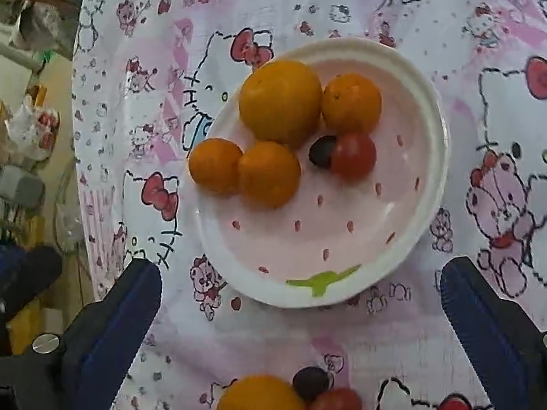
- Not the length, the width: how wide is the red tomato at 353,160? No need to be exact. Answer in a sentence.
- It's about 3 cm across.
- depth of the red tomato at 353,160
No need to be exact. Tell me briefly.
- Around 25 cm.
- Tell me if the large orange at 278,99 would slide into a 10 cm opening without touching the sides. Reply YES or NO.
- YES
